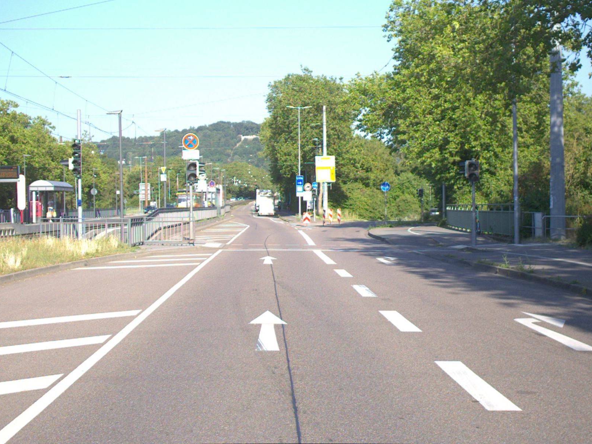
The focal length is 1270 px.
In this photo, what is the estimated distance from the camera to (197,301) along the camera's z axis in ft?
63.5

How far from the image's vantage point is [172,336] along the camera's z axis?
14403 mm

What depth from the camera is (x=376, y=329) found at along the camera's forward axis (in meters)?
15.3

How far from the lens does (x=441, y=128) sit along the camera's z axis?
70804mm

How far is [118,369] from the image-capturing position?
1150cm

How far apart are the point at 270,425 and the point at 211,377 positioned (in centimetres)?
252

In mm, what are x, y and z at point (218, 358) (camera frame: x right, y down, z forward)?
(-758, 1323, 12389)

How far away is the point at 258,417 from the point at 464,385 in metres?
2.39

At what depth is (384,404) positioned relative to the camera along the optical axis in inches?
378

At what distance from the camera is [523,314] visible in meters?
17.5

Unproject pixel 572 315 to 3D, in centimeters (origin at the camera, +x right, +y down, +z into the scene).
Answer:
(378, 127, 1735)

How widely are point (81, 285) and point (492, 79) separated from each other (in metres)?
10.9

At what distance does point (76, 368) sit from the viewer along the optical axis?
11569 millimetres

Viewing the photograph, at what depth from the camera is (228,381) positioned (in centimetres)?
1080

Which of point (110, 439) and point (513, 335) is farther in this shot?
point (513, 335)

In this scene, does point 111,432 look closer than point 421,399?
Yes

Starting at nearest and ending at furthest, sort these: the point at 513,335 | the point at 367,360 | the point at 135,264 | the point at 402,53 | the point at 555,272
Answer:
the point at 367,360 < the point at 513,335 < the point at 555,272 < the point at 135,264 < the point at 402,53

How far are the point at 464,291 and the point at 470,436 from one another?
13.3 meters

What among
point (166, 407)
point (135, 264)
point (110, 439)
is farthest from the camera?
point (135, 264)

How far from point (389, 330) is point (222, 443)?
24.3ft

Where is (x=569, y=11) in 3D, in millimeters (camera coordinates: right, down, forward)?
(5979, -4573, 27668)

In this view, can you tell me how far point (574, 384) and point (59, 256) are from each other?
18.6 metres
